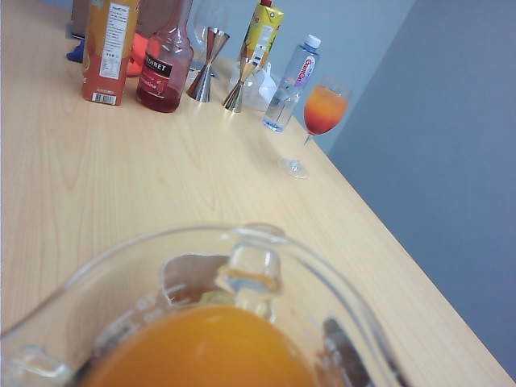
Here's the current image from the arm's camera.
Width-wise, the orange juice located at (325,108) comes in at 7.3 centimetres.
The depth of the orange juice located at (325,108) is 70.9 centimetres.
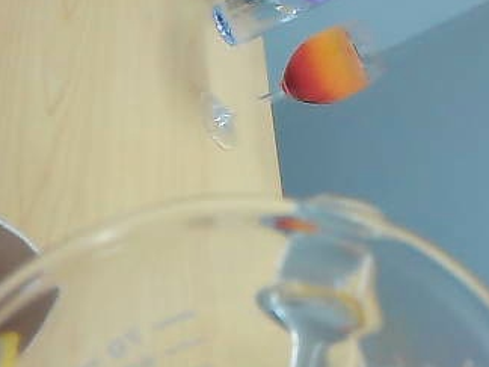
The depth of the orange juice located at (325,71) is 73.9 centimetres.
